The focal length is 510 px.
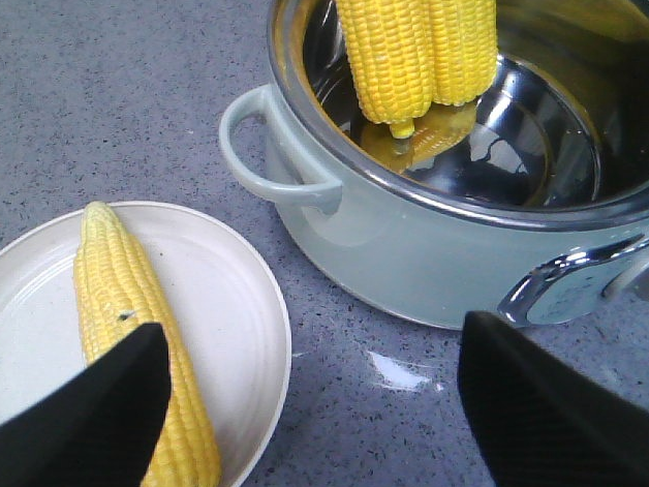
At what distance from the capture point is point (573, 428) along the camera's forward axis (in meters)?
0.075

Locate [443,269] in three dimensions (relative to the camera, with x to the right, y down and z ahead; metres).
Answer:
(0.057, 0.012, 0.245)

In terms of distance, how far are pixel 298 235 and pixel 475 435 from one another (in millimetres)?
206

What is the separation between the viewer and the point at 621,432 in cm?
7.2

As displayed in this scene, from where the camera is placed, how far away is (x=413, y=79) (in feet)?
0.985

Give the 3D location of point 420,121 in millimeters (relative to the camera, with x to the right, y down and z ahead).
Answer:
(66, -85, 354)

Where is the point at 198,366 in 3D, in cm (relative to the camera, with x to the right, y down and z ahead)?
(-7.4, 7.2, 30.4)

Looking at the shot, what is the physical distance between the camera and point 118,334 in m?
0.261

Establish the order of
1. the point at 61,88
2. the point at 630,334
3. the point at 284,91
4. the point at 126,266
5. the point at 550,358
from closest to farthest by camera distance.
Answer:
the point at 550,358 < the point at 284,91 < the point at 126,266 < the point at 630,334 < the point at 61,88

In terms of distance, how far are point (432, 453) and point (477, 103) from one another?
24.3cm

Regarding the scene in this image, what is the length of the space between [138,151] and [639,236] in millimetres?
328

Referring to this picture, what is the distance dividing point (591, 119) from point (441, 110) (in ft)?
0.318

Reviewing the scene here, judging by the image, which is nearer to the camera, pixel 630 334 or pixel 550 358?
pixel 550 358

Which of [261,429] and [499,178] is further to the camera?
[499,178]

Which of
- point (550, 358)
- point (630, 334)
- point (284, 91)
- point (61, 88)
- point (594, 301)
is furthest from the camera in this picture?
point (61, 88)

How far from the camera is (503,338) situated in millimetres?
103

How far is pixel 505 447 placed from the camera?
10.0cm

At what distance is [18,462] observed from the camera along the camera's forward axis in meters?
0.066

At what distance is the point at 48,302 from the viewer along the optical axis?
0.314 metres

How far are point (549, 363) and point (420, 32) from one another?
0.245 m

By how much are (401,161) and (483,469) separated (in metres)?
0.195

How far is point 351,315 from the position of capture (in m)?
0.331

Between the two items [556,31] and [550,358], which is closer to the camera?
[550,358]
